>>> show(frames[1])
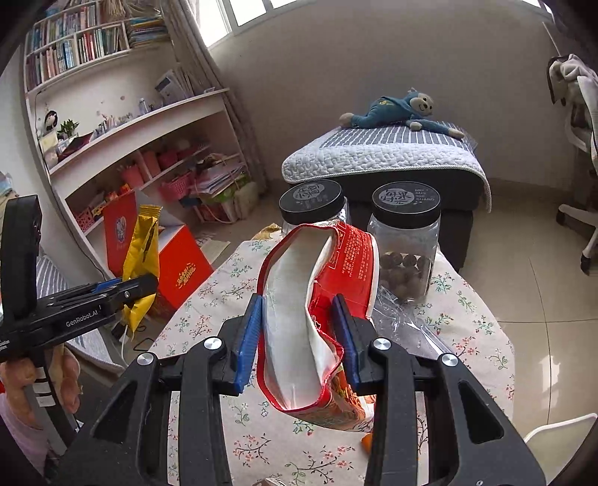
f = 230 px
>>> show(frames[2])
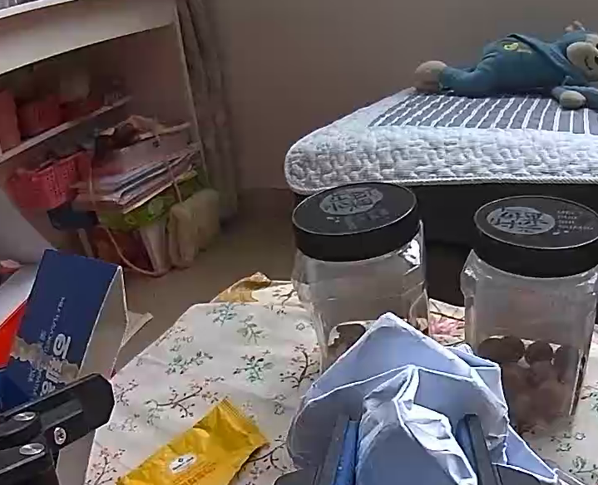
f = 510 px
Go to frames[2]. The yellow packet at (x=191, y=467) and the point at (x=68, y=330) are 24.3 cm apart.
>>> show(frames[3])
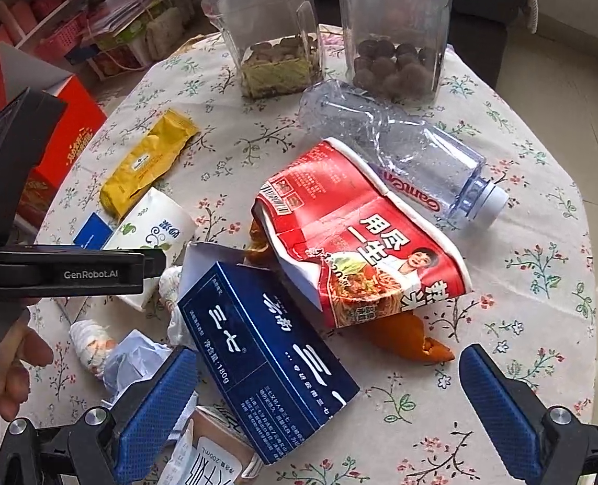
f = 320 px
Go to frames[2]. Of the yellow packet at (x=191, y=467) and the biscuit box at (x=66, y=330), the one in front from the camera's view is the biscuit box.
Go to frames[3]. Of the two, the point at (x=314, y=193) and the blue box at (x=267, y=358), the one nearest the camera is the blue box at (x=267, y=358).
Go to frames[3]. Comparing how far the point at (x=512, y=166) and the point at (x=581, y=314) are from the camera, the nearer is the point at (x=581, y=314).
